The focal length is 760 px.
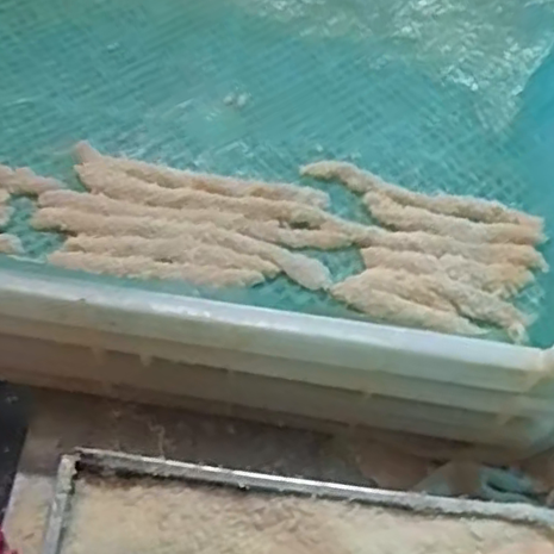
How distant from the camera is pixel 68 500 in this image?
514 mm

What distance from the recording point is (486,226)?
57.0cm

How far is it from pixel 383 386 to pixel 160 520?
6.94 inches

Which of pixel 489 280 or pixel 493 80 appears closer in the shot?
pixel 489 280

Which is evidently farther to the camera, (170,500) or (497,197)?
(497,197)

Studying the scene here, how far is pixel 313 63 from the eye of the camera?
66.1cm

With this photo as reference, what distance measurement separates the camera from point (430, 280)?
537 millimetres

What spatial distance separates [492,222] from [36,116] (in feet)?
1.221

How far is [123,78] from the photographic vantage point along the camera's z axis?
2.131 feet

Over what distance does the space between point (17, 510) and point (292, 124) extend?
370 mm

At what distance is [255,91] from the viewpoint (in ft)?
2.102

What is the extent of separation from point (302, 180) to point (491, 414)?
0.727 feet

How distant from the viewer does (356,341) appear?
497 mm

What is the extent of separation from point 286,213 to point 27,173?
200 millimetres

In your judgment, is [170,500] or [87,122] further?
[87,122]

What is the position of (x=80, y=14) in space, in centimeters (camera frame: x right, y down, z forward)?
(-18.0, -24.1, 69.7)

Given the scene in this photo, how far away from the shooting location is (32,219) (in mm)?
557

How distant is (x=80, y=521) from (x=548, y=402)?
1.068 ft

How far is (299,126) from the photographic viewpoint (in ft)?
2.052

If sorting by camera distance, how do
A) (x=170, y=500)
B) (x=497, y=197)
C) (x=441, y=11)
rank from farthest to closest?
(x=441, y=11), (x=497, y=197), (x=170, y=500)

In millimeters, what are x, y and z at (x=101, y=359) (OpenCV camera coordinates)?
(-128, 60, 555)

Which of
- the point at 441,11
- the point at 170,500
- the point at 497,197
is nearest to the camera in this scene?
the point at 170,500

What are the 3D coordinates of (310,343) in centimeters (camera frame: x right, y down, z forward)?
(2.2, 4.4, 50.5)
